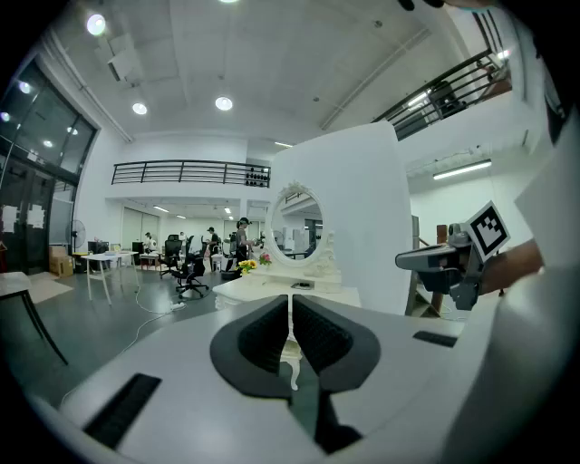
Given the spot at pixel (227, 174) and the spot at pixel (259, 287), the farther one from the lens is the spot at pixel (227, 174).
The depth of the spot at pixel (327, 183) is 5.1 ft.
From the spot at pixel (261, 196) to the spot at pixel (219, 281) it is 9.7 ft.
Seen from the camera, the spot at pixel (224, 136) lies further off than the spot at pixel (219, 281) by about 3.4 ft.
